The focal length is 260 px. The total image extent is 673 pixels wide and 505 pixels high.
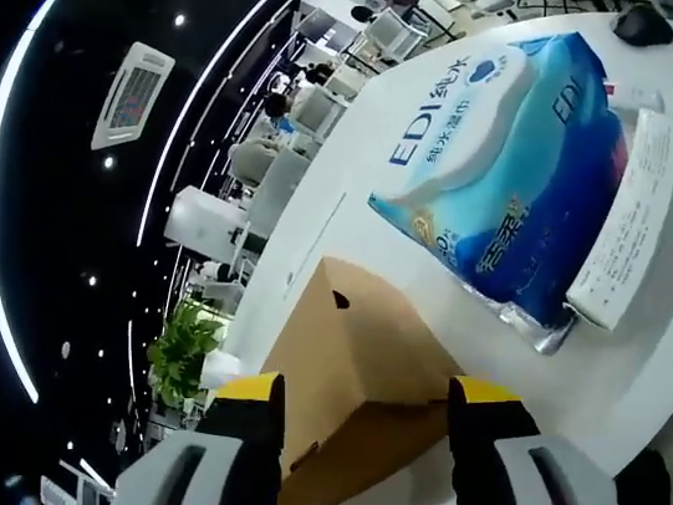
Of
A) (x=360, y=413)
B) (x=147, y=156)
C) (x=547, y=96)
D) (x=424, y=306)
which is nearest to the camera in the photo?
(x=547, y=96)

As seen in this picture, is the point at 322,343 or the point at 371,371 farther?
the point at 322,343

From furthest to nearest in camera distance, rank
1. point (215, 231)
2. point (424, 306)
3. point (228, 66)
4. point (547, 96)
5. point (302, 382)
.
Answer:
point (215, 231), point (228, 66), point (424, 306), point (302, 382), point (547, 96)

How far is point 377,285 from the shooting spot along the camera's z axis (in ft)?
0.76

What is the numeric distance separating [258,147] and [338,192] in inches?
91.72

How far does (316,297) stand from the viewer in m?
0.20

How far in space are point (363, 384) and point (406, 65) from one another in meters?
0.81

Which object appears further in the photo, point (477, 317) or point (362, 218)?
point (362, 218)

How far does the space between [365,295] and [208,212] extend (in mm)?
5674

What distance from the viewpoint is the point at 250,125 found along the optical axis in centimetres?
531.9

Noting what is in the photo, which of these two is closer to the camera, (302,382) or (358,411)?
(358,411)

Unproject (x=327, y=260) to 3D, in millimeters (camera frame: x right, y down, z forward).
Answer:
(-7, 7, 226)

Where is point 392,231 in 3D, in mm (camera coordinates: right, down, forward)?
(72, -27, 331)

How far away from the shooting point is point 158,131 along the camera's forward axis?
2.92 metres

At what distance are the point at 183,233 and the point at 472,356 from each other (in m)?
6.10

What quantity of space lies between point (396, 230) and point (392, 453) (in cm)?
25.3

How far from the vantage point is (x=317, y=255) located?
1.759ft

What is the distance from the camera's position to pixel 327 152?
90.8 centimetres

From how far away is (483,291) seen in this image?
0.09 metres

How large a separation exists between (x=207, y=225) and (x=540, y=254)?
5880 mm

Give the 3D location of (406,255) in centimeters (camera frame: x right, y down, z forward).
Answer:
(7.8, 0.3, 28.6)

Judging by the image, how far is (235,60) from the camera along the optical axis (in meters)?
3.86

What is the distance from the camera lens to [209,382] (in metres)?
0.73
